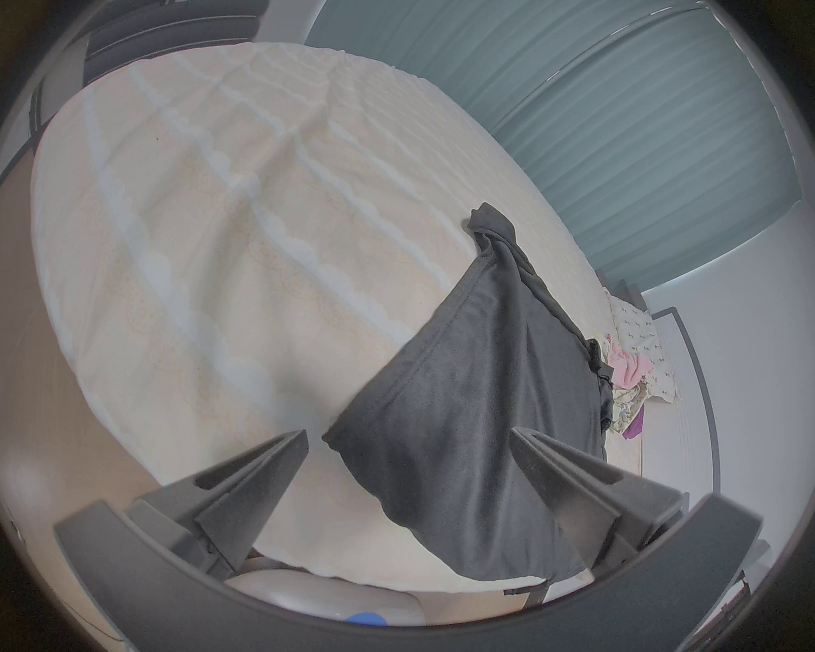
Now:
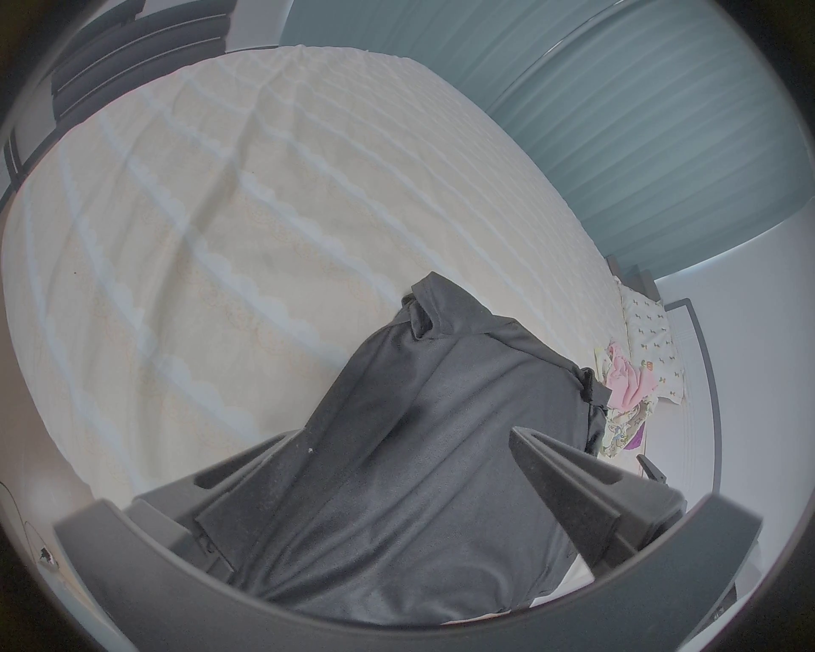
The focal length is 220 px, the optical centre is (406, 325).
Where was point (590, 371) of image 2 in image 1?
[595, 342]
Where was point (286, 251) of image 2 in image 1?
[373, 177]
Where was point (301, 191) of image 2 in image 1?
[377, 146]
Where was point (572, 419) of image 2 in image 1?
[585, 383]
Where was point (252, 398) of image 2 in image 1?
[348, 265]
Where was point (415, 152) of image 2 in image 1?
[447, 147]
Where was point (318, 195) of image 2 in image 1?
[389, 152]
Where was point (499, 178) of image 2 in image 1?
[507, 182]
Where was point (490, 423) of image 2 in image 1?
[530, 350]
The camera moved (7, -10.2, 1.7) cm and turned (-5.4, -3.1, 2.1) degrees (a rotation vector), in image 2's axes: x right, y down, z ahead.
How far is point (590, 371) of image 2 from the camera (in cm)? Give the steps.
In image 1: (595, 342)
Lens distortion: too large to triangulate
Estimated depth ≈ 35.1 cm
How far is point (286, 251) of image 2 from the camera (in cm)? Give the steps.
In image 1: (373, 177)
Lens distortion: too large to triangulate
Estimated depth ≈ 16.2 cm
